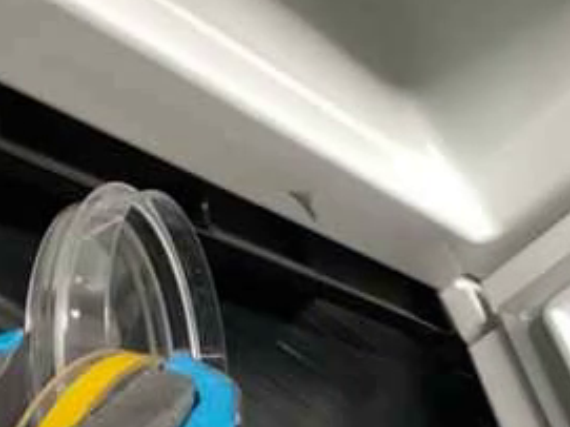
Which is farther from the spot the photo was taken from, the surface at 335,356 or the surface at 455,57? -> I think the surface at 455,57.
Which sits in front relative to the camera, the surface at 59,36 or the surface at 310,181? -> Pretty sure it's the surface at 59,36.
Which object, the surface at 514,202 or the surface at 5,255, has more distance to the camera? -> I'd go with the surface at 514,202.
Need depth of the surface at 524,268 from the camera. -> Maybe 0.413 meters.
Measure the straight-line distance from the surface at 335,356 to the surface at 310,181. -> Somewhere around 0.085 meters.
dist the surface at 5,255 to the surface at 59,36? -> The distance is about 0.069 meters.
How far is the surface at 514,202 away from the surface at 455,57? -> 0.092 meters
